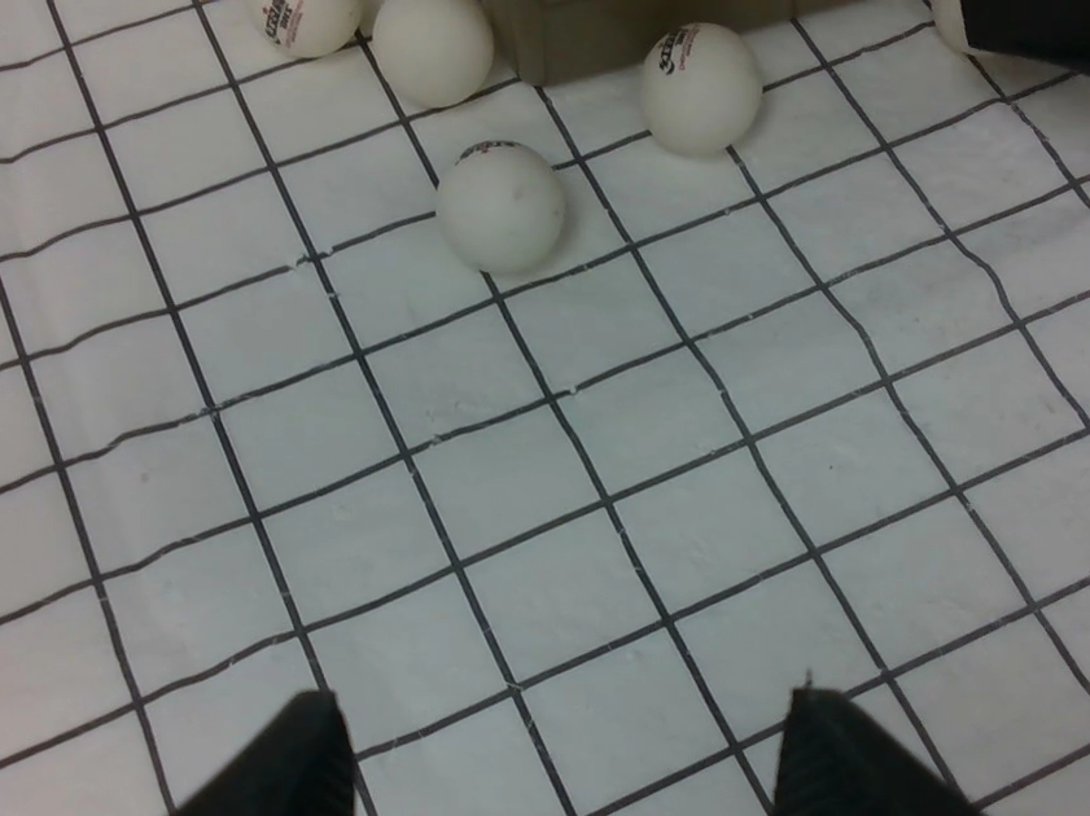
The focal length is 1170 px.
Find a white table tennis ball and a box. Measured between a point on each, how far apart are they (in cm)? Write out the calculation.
White table tennis ball: pixel (703, 75), depth ≈ 36.7 cm
Box: pixel (569, 40), depth ≈ 38.1 cm
Difference in the image plane ≈ 4.4 cm
Depth difference = 38.1 - 36.7 = 1.4 cm
Straight-line distance = sqrt(difference in the image plane^2 + depth difference^2) = sqrt(4.4^2 + 1.4^2) = 4.6 cm
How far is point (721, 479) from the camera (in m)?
0.35
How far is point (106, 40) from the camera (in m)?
0.42
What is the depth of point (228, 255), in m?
0.38
